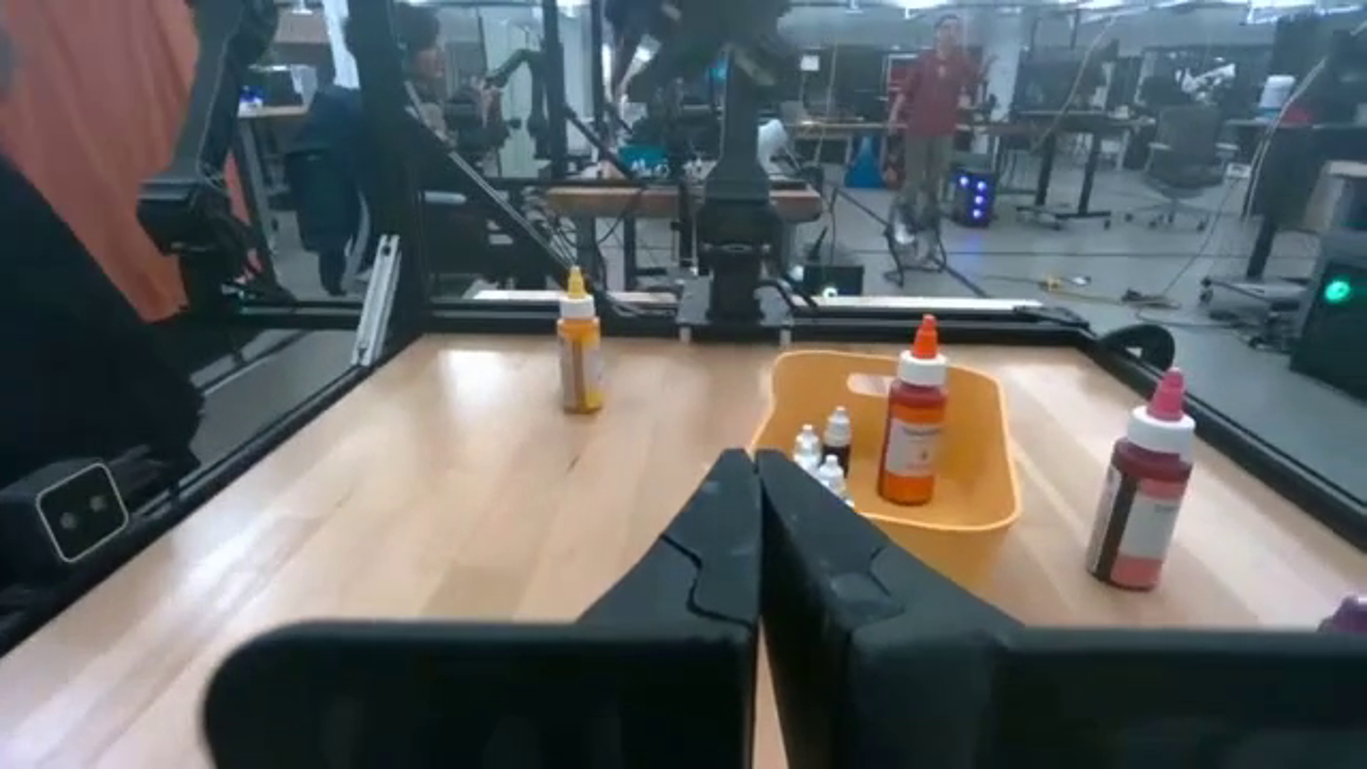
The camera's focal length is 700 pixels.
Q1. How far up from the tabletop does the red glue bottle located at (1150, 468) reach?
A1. 9.8cm.

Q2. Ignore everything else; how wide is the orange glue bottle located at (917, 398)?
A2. 3.2cm.

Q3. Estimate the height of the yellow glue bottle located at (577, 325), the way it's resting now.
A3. 10.4cm.

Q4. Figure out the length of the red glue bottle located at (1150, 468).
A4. 11.8cm.

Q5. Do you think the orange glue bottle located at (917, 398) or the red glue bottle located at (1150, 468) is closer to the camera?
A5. The red glue bottle.

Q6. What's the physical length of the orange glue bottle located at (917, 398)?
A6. 11.8cm.

